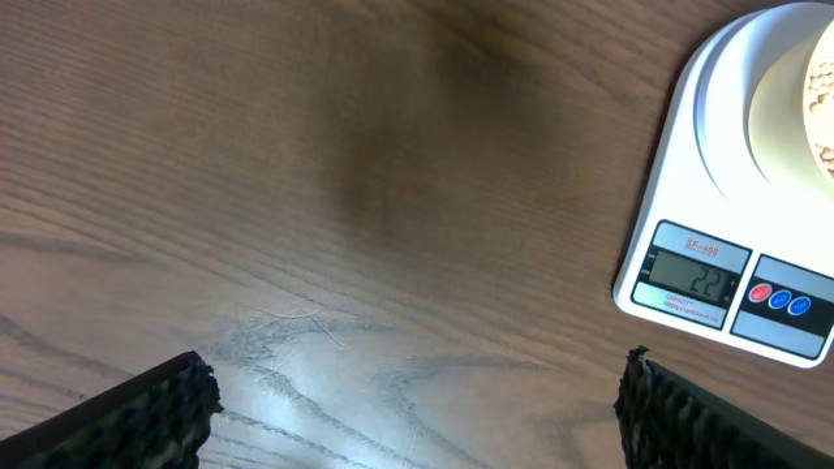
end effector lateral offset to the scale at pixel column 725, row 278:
right by 0.193 metres
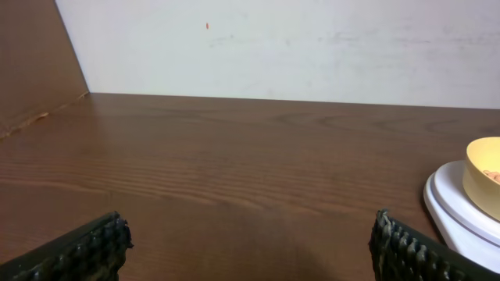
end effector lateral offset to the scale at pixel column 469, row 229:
right by 0.223 metres
